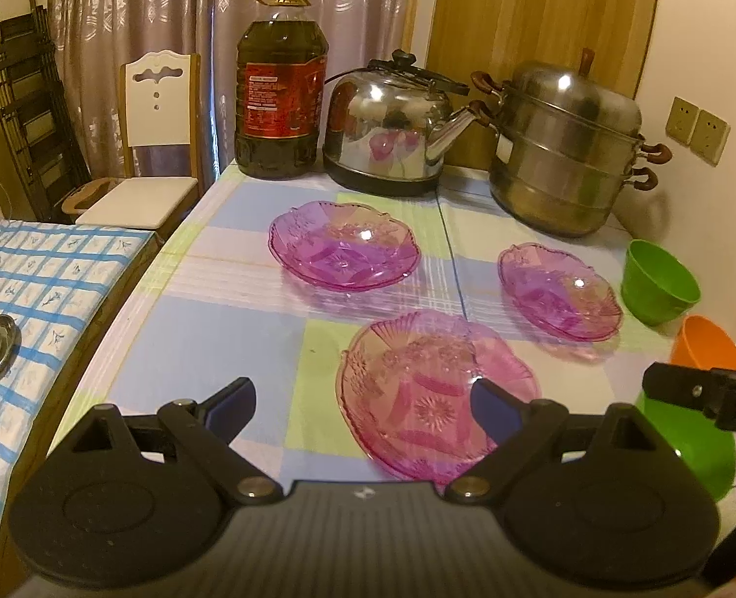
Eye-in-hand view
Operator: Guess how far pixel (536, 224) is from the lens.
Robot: 595 mm
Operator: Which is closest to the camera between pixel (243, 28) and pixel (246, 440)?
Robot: pixel (246, 440)
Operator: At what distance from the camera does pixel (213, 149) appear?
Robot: 1539 mm
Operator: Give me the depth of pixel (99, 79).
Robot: 1274 mm
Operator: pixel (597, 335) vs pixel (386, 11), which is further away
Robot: pixel (386, 11)
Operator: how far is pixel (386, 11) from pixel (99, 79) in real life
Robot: 1511 mm
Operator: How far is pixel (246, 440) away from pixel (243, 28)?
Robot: 1680 mm
